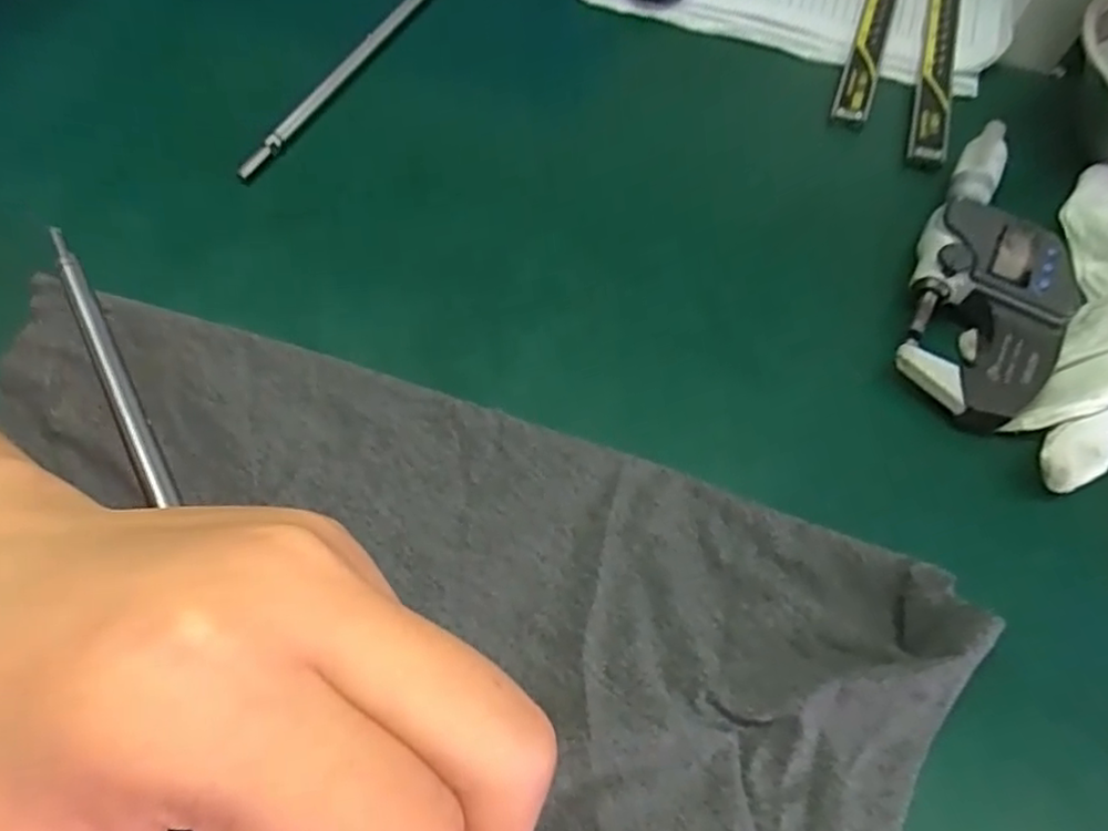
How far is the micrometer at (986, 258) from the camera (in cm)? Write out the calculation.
Edges: (1002, 122), (898, 372)
Physical size ≈ 10.7 cm
Size in the image = √((1002 − 898)² + (372 − 122)²) = 271 px
Focal length ≈ 730 px
Depth = focal length × physical size ÷ size in the image = 730 × 10.7 ÷ 271 = 28.8 cm
